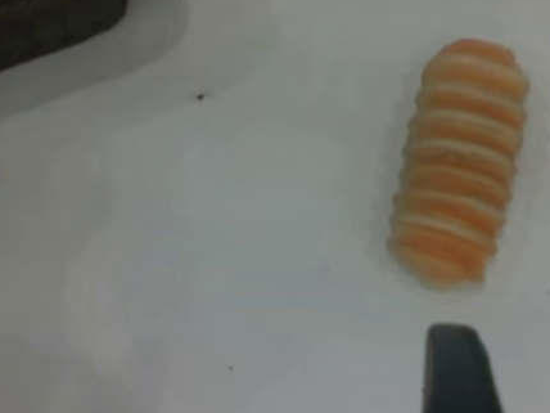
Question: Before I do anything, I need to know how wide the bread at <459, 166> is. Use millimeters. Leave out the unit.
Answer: 63

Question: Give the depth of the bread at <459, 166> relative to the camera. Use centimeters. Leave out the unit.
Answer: 42.0

